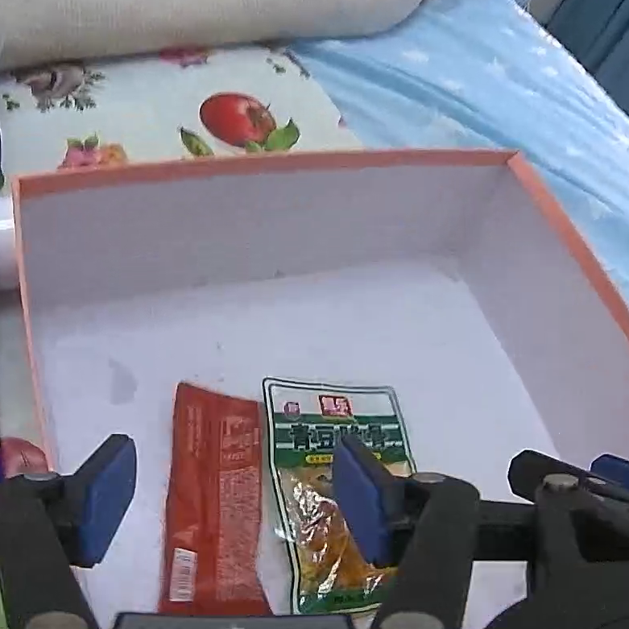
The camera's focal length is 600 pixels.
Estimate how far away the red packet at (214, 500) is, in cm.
32.8
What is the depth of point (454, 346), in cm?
42.3
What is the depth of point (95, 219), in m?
0.32
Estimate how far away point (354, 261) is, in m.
0.43
